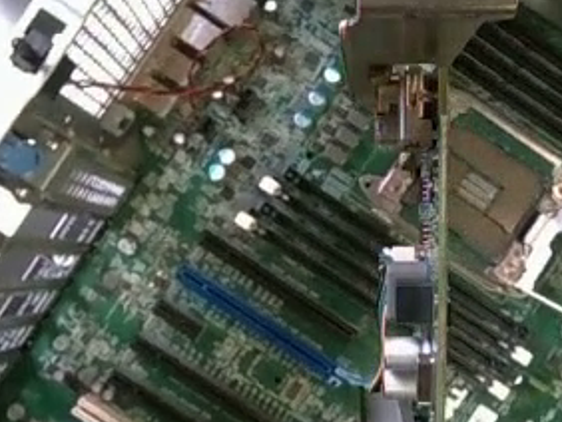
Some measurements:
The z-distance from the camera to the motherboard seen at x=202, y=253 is 39 cm.
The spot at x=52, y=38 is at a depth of 25 cm.
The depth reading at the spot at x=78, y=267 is 39 cm.
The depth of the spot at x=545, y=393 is 38 cm.
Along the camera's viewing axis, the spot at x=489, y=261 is 38 cm out.
